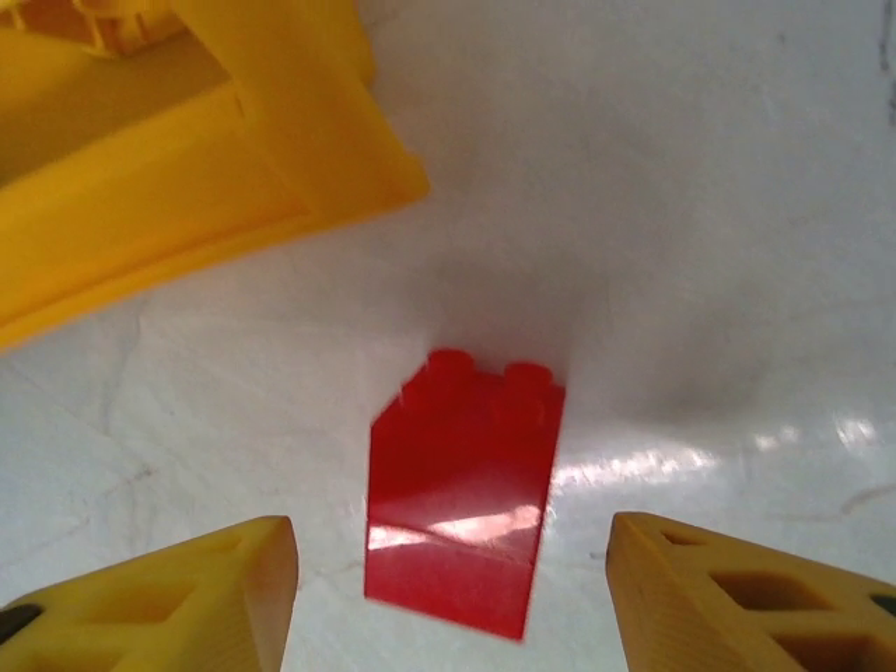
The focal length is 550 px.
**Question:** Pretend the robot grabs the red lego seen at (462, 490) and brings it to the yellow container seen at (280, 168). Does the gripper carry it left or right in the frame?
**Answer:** left

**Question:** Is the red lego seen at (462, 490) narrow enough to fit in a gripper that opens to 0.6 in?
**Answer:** no

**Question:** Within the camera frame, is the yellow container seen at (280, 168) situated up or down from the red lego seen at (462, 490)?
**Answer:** up

